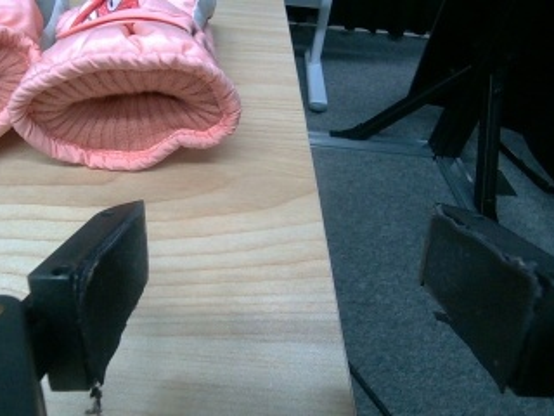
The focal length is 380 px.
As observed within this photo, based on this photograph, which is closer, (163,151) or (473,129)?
(163,151)

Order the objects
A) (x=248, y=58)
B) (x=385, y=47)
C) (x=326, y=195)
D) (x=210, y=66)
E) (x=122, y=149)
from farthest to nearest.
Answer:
(x=385, y=47) > (x=326, y=195) > (x=248, y=58) > (x=122, y=149) > (x=210, y=66)

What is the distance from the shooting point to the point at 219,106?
16.5cm

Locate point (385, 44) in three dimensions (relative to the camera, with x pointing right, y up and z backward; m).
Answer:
(0.535, 0.817, -1.920)

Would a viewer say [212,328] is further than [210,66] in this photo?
No

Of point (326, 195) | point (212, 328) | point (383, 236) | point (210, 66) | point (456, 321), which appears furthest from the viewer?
point (326, 195)

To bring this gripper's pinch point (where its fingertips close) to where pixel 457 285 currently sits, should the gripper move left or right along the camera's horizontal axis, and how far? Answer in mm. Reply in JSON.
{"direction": "right", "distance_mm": 41}

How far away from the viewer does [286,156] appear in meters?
0.201

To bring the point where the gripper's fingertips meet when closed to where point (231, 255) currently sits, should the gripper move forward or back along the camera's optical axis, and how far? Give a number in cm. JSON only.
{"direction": "forward", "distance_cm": 3.7}

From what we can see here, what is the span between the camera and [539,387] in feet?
0.239

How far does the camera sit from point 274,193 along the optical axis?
0.587 ft

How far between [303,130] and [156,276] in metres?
0.124

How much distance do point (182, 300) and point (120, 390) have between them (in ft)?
0.114

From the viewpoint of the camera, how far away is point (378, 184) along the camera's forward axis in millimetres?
1153

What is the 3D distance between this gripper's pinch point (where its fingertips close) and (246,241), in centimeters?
4.6

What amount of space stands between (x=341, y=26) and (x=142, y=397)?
2.127 metres

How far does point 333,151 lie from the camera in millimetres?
1242

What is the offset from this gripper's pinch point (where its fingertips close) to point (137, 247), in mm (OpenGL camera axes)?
(-34, -1, 24)

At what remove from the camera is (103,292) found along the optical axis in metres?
0.071

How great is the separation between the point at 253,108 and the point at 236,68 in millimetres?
55

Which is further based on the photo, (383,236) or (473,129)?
(473,129)

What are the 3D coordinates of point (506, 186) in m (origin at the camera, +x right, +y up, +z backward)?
(0.684, 0.065, -1.182)

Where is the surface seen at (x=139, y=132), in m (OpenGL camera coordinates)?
(-0.064, 0.035, -0.169)

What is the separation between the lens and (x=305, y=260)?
15.3 centimetres

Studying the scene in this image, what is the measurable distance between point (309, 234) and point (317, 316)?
3.8 centimetres

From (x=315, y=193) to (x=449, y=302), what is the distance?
99mm

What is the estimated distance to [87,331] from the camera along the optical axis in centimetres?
6.5
